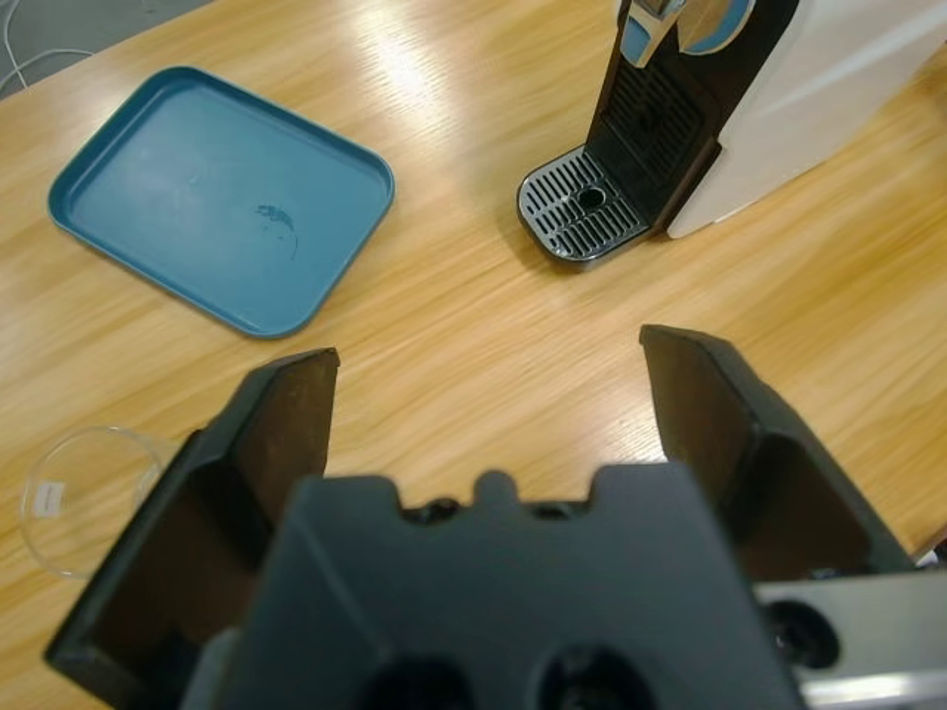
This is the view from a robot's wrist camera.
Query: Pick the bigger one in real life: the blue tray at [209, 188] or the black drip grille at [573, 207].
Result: the blue tray
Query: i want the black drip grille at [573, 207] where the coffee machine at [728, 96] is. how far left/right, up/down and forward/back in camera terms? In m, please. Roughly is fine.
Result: right: 0.05 meters, up: 0.01 meters and back: 0.11 meters
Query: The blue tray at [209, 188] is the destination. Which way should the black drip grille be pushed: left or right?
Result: left
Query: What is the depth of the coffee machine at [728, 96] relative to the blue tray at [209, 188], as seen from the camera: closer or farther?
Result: closer
